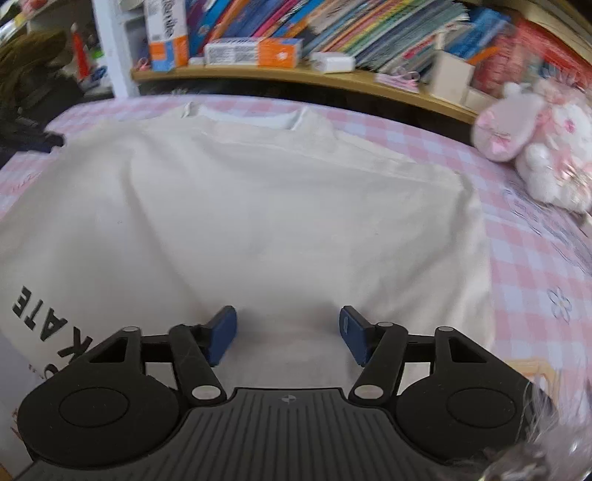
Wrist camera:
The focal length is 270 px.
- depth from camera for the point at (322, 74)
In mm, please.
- 342 mm.
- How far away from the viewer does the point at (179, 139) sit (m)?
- 0.29 m.
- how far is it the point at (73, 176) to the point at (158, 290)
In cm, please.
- 22 cm.
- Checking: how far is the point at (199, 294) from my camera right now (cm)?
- 18 cm.
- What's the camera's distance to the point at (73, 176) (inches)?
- 10 in.
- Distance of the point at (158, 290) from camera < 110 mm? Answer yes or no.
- No.
